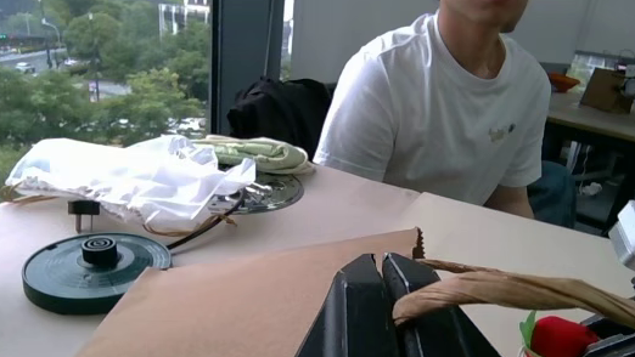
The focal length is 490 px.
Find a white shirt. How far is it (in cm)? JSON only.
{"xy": [416, 123], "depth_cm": 83.0}
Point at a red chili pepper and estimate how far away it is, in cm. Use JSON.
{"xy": [556, 341], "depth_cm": 33.6}
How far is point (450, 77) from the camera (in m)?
0.80
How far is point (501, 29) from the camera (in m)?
0.77
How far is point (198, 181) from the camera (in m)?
0.52
